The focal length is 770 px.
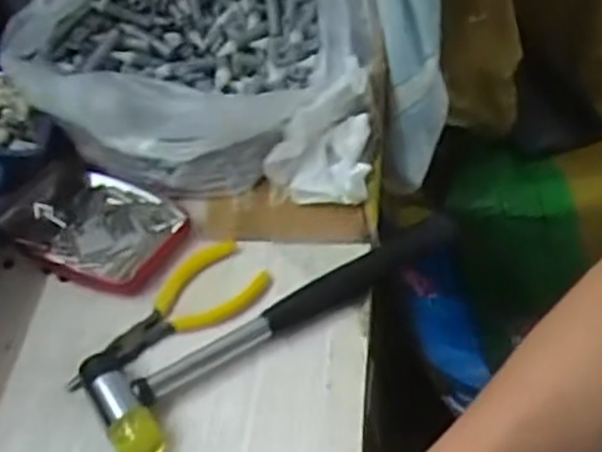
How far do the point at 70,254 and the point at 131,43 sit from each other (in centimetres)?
16.9

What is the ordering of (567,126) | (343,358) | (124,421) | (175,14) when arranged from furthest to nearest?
1. (567,126)
2. (175,14)
3. (343,358)
4. (124,421)

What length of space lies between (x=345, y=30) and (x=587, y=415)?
281 mm

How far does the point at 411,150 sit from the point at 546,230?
0.478ft

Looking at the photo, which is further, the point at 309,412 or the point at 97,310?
the point at 97,310

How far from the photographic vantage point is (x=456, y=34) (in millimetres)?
567

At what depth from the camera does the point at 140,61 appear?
1.804ft

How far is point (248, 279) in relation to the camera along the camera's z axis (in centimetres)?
45.8

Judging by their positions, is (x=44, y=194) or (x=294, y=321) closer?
(x=294, y=321)

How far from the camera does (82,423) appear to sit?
40.5cm

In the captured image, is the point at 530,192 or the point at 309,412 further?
the point at 530,192

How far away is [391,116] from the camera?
1.627 ft

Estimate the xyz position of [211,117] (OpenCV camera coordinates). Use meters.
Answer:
(-0.056, -0.067, 0.477)

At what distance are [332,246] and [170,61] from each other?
191 mm

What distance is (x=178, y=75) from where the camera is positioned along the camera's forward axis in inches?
21.59

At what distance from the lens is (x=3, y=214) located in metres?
0.51

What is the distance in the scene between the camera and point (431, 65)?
0.50 metres

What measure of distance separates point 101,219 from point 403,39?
0.772 feet

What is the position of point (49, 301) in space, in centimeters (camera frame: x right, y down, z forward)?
(-15.4, 4.6, 46.5)

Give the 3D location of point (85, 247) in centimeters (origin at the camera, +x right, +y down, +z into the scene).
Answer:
(-14.1, 1.4, 49.6)

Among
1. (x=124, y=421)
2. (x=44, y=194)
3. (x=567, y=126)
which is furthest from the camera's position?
(x=567, y=126)

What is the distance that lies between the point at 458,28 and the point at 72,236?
31.2 cm

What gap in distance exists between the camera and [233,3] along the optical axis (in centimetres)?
58.4
